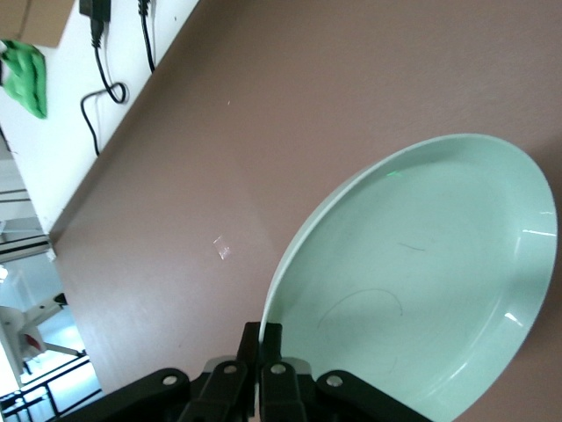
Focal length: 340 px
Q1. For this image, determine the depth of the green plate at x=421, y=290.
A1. It's 19.1 centimeters away.

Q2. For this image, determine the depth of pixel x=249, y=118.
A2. It's 40.3 centimeters away.

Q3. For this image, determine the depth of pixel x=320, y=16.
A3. It's 32.5 centimeters away.

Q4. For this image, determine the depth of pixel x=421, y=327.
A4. It's 20.0 centimeters away.

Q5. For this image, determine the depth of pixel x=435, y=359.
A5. It's 21.1 centimeters away.

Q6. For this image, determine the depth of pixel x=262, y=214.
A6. It's 42.5 centimeters away.

